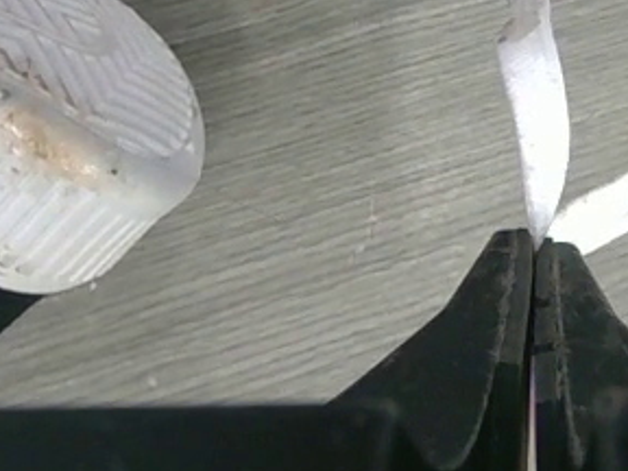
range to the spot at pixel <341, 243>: 263 millimetres
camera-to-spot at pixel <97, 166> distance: 182 millimetres
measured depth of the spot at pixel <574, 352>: 93 millimetres
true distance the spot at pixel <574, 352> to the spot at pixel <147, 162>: 118 millimetres
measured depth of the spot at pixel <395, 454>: 41 millimetres
